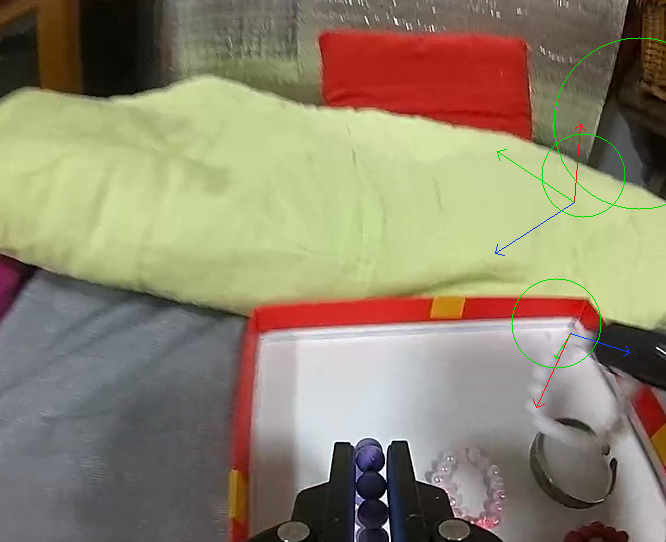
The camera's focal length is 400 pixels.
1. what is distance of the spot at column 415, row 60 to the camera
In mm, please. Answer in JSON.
{"answer_mm": 687}
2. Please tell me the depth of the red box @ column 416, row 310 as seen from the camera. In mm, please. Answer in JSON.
{"answer_mm": 281}
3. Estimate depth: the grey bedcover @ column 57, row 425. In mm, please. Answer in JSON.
{"answer_mm": 210}
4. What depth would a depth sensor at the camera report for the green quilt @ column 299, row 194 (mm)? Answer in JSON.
{"answer_mm": 284}
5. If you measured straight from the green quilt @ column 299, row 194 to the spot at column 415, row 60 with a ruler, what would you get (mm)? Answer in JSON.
{"answer_mm": 564}
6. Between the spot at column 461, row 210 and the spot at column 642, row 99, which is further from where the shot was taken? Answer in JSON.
{"answer": "spot at column 642, row 99"}
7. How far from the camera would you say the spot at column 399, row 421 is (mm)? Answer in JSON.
{"answer_mm": 222}
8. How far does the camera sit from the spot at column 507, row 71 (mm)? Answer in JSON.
{"answer_mm": 676}
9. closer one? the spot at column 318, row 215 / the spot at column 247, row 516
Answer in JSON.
{"answer": "spot at column 247, row 516"}
